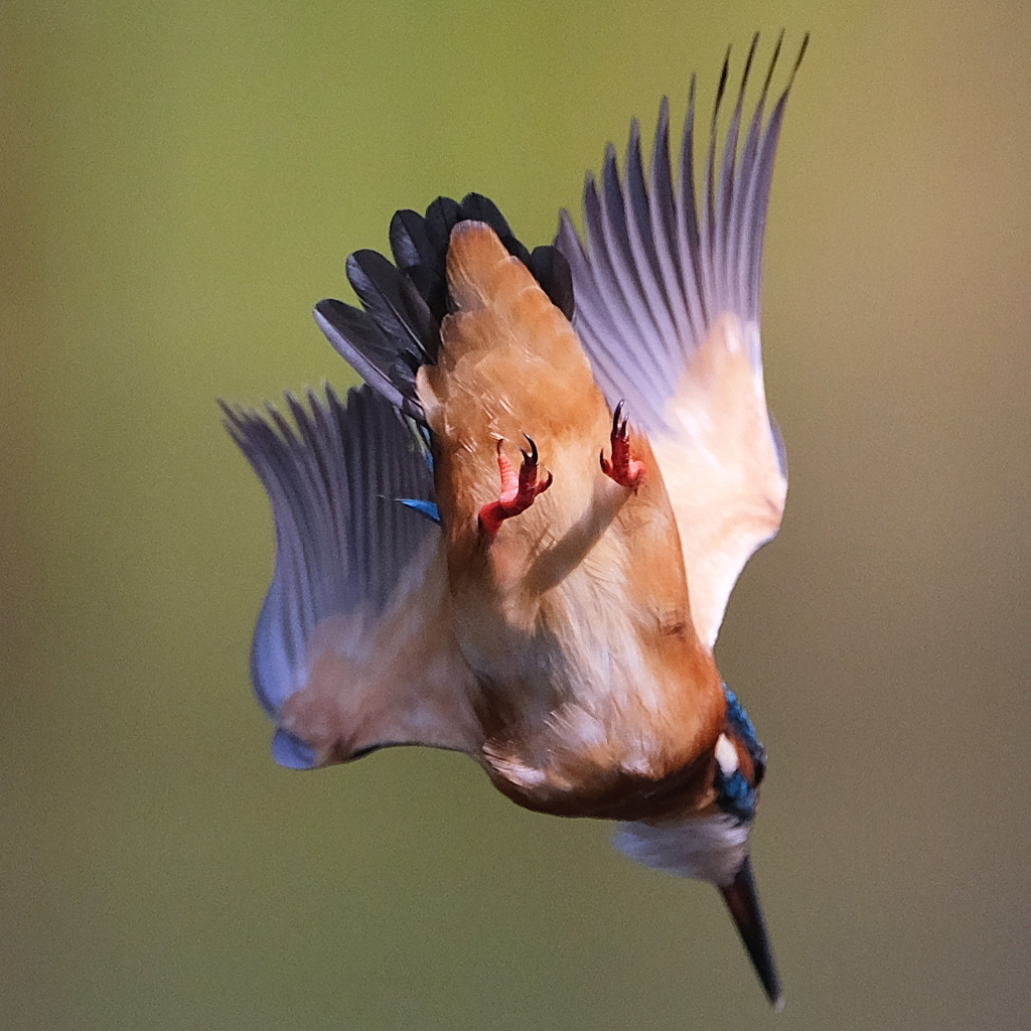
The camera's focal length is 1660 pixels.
The bird at (x=541, y=502) less wide than 5 cm? No.
